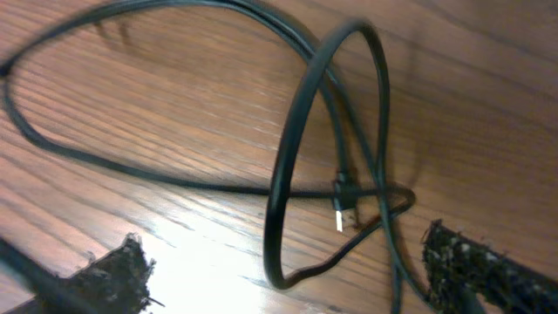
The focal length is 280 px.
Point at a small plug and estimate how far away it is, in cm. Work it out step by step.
Position in the image: (345, 199)
Edges: (345, 172), (345, 228)
Span in the image = 228 - 172 = 56 px
Physical span: about 3.4 cm
Depth = focal length * physical span / span in the image = 280 * 3.4 / 56 = 17.0 cm
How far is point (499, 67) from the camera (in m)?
0.161
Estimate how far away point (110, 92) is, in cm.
19.1
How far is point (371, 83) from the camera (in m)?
0.170
